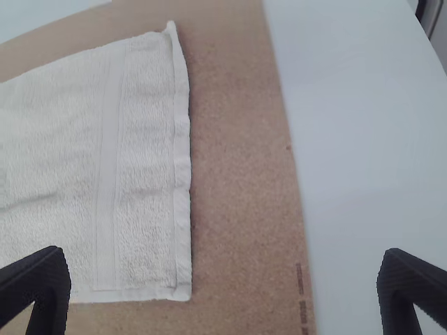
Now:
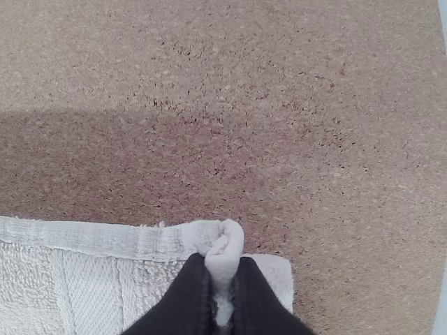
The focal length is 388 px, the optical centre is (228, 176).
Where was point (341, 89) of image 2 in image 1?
[214, 49]
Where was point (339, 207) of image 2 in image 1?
[218, 86]
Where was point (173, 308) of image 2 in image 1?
on the gripper
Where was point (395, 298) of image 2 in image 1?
[258, 115]
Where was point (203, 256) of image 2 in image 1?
on the gripper
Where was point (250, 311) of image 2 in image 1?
on the gripper
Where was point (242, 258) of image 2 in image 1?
on the gripper
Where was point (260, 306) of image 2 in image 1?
on the gripper
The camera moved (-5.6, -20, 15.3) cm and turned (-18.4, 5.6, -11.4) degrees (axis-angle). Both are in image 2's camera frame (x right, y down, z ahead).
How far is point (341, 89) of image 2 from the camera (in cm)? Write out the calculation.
Match in image 1: (214, 49)
Lens distortion: too large to triangulate
Depth by eye ≈ 14.7 cm
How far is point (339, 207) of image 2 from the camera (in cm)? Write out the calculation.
Match in image 1: (218, 86)
Lens distortion: too large to triangulate
Depth by eye ≈ 14.3 cm
